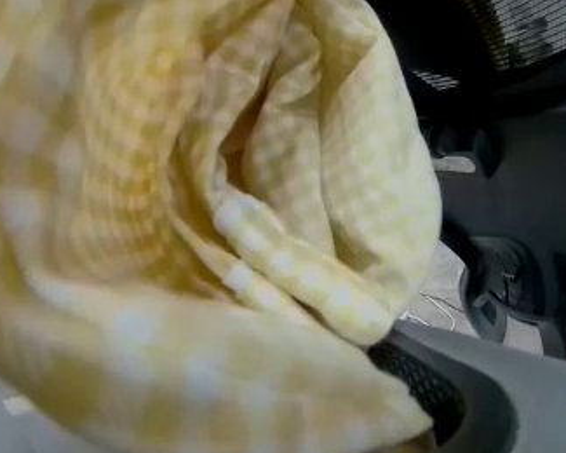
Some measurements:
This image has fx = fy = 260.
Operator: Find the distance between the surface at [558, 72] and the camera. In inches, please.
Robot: 3.1 in.
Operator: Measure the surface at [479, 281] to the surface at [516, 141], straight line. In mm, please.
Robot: 468 mm.
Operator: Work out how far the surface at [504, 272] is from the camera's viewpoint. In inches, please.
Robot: 14.7 in.
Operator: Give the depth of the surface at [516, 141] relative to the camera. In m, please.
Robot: 0.125 m.
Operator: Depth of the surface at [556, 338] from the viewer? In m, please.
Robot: 0.260 m.
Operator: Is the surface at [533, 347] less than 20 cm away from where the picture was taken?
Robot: Nope.
